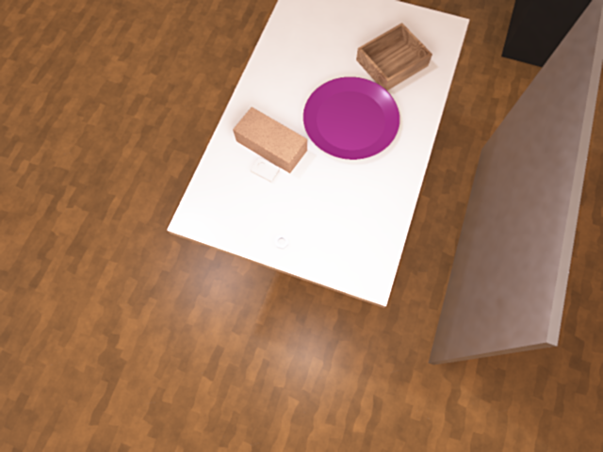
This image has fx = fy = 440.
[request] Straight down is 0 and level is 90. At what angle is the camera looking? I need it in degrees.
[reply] 20
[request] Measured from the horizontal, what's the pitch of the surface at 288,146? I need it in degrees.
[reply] 0
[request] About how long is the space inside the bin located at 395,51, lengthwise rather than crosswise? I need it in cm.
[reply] 14.5
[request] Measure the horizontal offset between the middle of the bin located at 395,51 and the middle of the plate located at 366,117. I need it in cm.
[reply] 23.3
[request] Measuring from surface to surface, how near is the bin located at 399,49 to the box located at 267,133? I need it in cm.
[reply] 28.9
